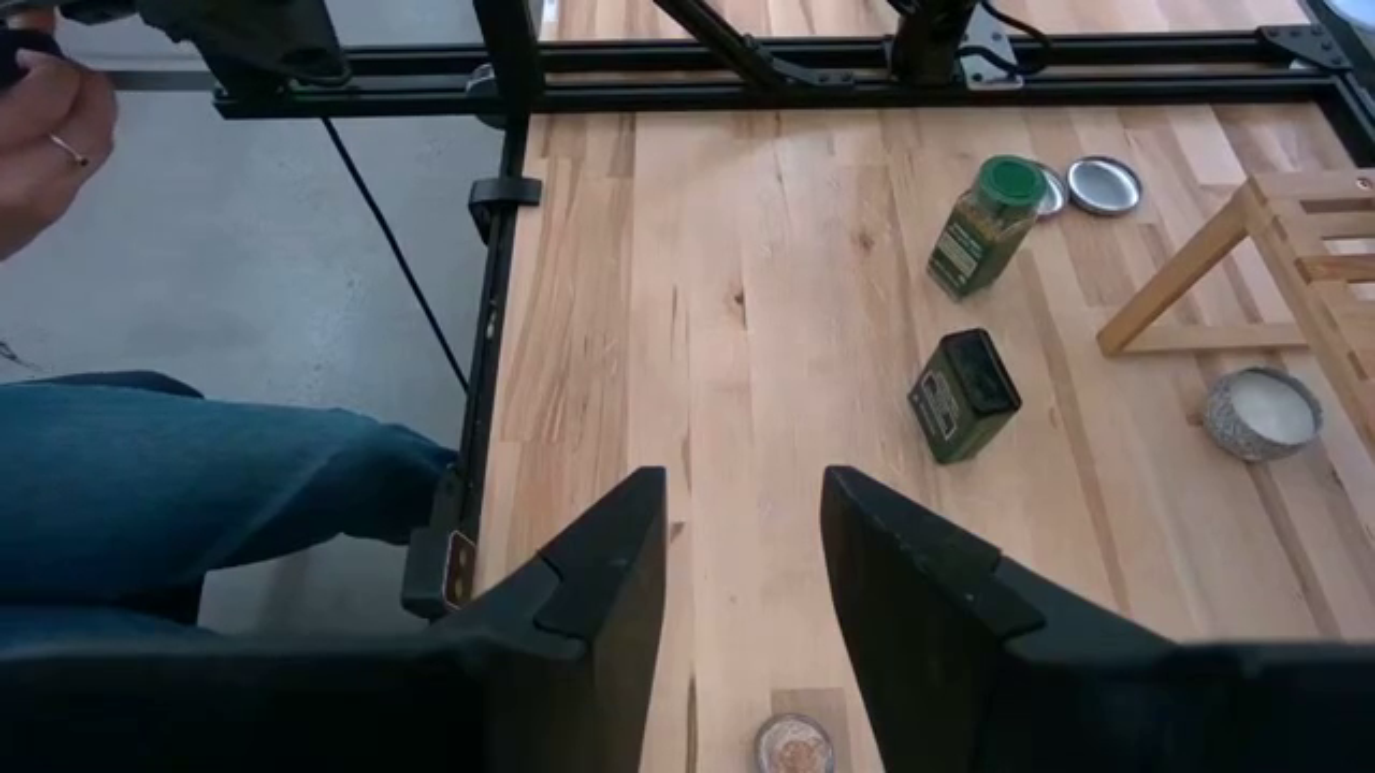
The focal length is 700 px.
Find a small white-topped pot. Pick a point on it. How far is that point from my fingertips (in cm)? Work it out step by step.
Where the fingertips would meet: at (750, 505), depth ≈ 10.9 cm
Small white-topped pot: at (1262, 413), depth ≈ 45.6 cm
Forward = object depth - fingertip depth = 45.6 - 10.9 = 34.7 cm
Right of the fingertips ≈ 37.1 cm
Down from the fingertips ≈ 0.0 cm
Straight-line distance = √(forward² + right² + down²) = √(34.7² + 37.1² + 0.0²) = 50.8 cm
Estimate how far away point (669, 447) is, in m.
0.486
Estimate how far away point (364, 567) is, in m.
1.143
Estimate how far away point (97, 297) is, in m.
1.429
